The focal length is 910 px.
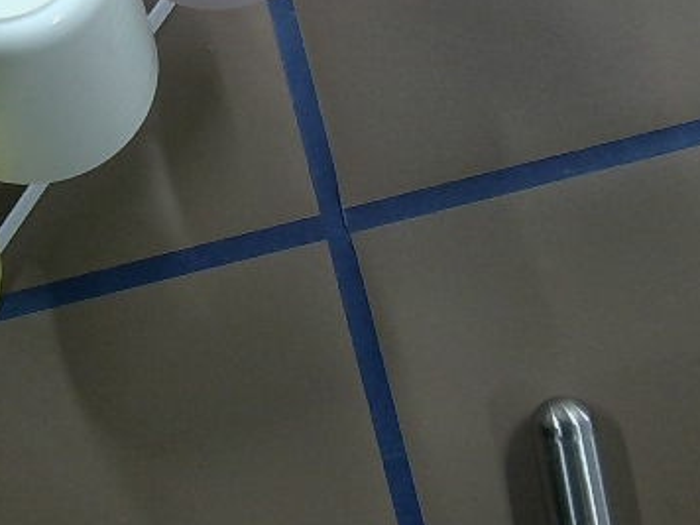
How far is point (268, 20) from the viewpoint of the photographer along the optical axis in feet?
1.149

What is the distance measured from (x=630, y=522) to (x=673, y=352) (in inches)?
2.64

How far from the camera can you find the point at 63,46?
209mm

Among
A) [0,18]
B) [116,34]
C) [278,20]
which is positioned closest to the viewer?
[0,18]

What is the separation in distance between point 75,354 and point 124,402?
0.026 meters

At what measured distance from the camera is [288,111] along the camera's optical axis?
0.352 m

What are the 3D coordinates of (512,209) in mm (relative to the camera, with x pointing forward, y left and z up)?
(354, -63, 21)

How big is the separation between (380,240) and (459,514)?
11.0cm

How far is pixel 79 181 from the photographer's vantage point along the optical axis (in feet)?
1.158

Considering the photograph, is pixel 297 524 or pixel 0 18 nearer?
pixel 0 18

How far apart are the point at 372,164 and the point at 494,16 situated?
0.074 metres

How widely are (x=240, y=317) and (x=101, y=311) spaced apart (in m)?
0.054

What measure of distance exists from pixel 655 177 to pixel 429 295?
0.098 m

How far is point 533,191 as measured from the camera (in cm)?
35.3

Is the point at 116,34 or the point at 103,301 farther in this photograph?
the point at 103,301

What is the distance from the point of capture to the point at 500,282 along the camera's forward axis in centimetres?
35.5

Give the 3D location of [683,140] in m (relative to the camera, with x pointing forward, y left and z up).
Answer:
(0.353, -0.129, 0.047)

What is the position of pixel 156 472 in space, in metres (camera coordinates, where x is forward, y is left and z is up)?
(0.358, 0.075, -0.081)

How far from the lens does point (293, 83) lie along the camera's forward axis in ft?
1.153

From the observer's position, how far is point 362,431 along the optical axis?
357 mm

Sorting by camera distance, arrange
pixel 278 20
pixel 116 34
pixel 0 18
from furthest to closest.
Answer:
1. pixel 278 20
2. pixel 116 34
3. pixel 0 18

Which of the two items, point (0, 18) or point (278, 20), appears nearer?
point (0, 18)

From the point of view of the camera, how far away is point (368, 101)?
1.154ft
